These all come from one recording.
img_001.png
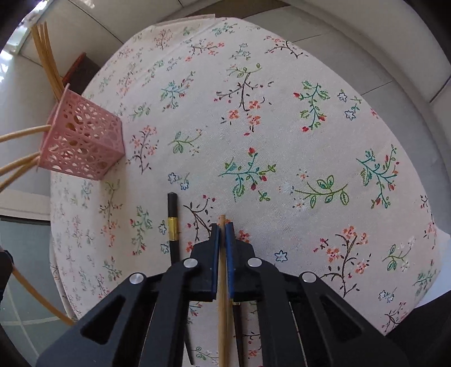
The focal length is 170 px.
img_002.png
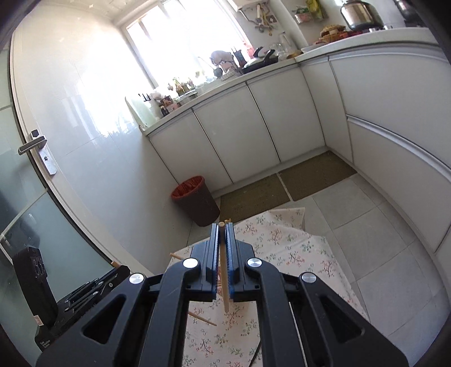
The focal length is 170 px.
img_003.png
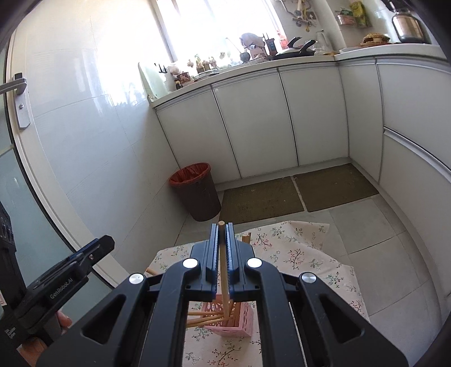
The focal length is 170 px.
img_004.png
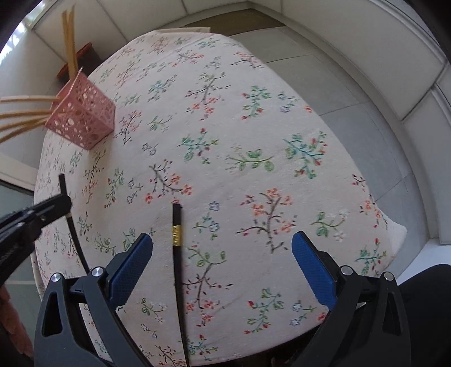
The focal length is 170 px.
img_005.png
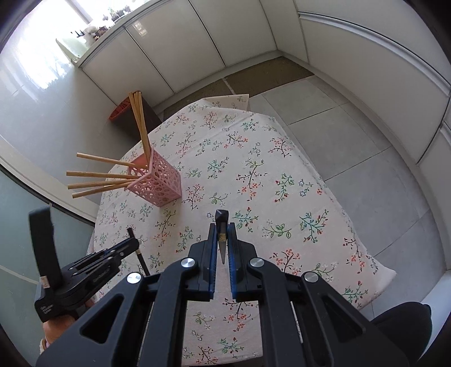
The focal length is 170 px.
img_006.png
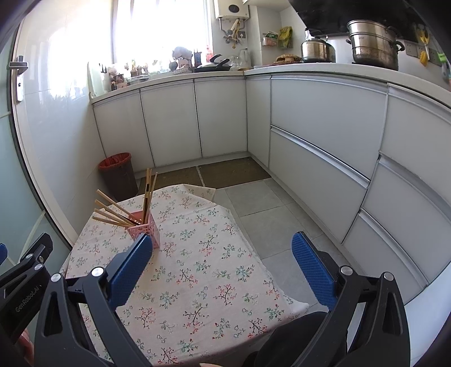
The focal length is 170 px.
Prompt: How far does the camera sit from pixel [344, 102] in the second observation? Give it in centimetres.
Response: 64.2

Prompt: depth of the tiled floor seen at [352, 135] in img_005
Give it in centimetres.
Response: 52.0

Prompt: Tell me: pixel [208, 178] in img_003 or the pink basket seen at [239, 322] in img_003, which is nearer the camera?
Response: pink basket seen at [239, 322] in img_003

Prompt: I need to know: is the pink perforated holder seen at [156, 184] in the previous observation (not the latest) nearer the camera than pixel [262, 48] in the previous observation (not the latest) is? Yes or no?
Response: yes

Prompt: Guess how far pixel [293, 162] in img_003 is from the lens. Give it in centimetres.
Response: 108.4

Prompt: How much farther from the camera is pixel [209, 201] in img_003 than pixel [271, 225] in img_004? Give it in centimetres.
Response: 88.9

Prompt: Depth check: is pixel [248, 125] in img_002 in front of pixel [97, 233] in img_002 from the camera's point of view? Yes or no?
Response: no

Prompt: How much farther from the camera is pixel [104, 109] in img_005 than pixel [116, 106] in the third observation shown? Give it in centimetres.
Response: 18.8

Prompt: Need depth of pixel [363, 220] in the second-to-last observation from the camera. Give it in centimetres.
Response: 39.2

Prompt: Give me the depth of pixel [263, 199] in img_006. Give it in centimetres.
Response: 106.4

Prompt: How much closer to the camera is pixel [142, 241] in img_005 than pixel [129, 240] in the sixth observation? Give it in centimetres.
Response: 15.0

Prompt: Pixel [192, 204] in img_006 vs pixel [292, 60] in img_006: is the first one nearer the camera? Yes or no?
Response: yes

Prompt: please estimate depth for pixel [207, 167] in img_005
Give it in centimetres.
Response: 36.9

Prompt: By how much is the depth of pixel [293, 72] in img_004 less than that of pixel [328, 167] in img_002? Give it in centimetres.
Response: 57.3

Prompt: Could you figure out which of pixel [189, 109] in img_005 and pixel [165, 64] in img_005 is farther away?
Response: pixel [165, 64] in img_005

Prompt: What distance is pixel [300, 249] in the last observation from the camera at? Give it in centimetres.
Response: 10.1

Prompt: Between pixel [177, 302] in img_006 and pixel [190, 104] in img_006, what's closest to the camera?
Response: pixel [177, 302] in img_006

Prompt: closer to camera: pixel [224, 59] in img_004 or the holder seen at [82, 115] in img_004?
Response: holder seen at [82, 115] in img_004

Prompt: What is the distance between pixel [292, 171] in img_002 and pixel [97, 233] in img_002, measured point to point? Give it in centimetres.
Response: 126.3

